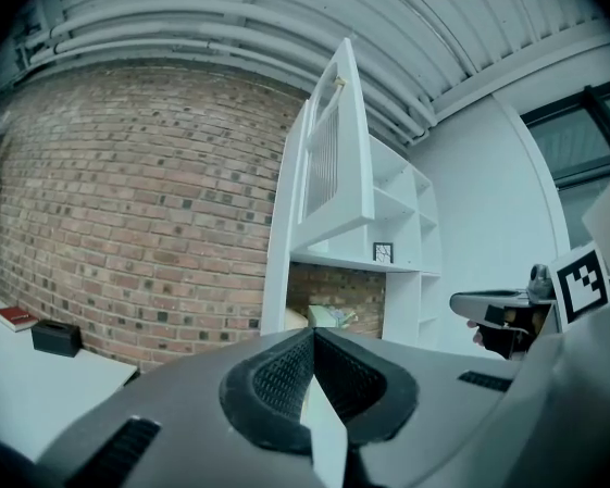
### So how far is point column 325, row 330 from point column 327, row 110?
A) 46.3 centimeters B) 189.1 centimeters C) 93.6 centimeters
A

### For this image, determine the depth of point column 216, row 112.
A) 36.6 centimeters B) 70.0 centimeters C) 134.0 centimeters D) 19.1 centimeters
B

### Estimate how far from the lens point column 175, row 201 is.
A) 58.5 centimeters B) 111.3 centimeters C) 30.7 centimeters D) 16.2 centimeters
A

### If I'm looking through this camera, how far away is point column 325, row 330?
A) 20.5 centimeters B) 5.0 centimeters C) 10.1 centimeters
C

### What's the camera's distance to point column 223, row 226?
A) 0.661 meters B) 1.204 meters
A

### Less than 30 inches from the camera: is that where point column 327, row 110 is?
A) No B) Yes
B

